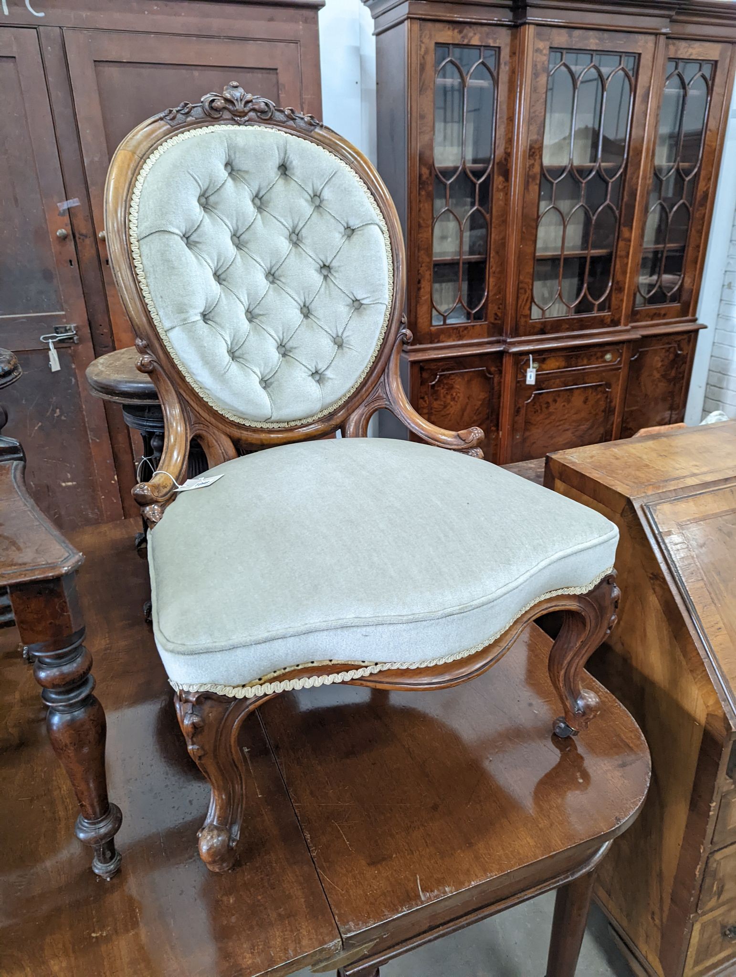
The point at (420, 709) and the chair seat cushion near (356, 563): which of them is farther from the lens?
The point at (420, 709).
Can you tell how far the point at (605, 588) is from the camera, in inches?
Approx. 41 inches.
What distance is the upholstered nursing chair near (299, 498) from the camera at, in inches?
Approx. 40 inches.
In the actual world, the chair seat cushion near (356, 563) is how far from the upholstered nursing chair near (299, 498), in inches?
Approx. 6 inches.
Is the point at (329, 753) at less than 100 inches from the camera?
Yes.
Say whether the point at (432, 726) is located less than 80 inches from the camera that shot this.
Yes.
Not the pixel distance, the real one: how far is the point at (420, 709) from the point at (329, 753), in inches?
Approx. 6 inches.
